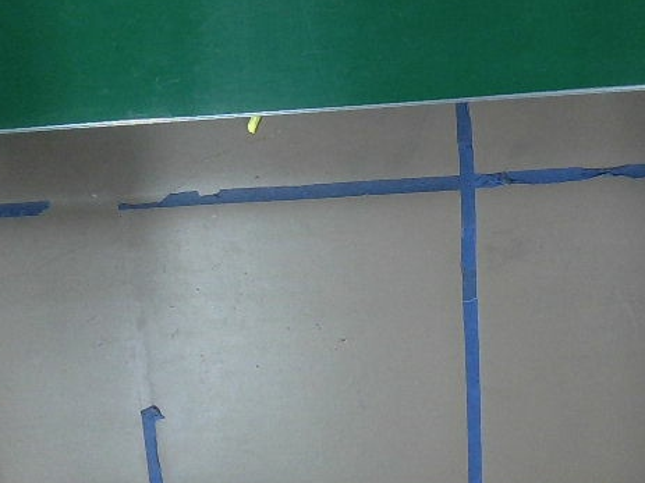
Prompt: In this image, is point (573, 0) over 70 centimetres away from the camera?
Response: no

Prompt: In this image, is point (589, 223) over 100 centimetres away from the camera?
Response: no

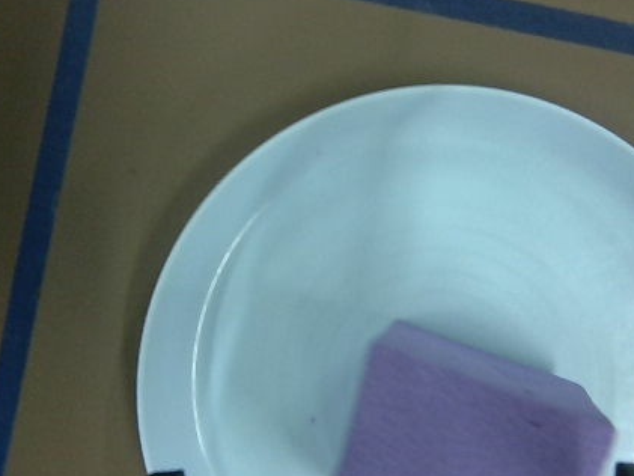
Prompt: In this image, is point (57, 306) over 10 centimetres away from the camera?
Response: yes

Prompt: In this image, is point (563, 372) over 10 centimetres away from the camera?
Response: yes

